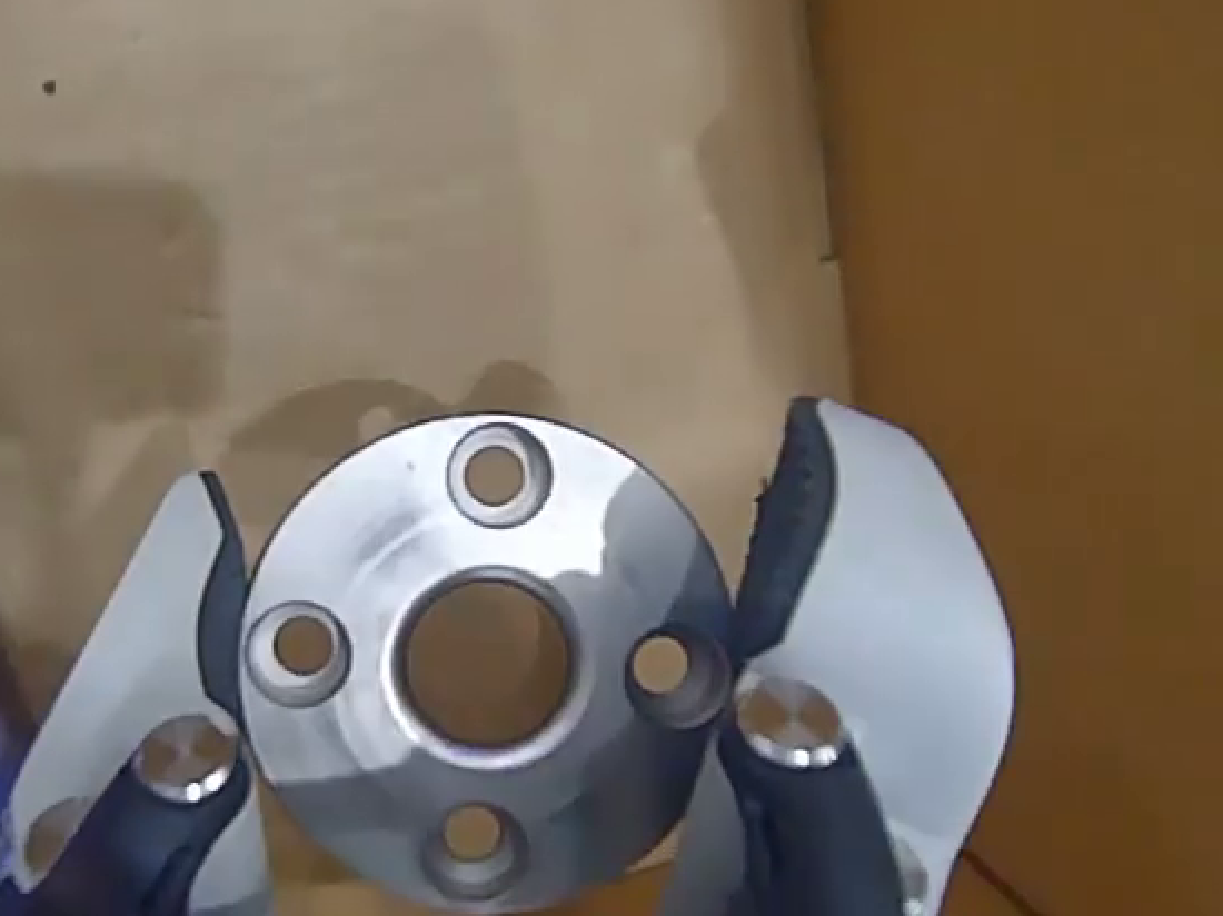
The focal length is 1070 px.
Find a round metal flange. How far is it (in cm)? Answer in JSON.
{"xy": [545, 508], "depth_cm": 11.1}
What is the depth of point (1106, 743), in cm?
15.7
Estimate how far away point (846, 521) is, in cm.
9.6
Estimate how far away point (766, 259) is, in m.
0.186
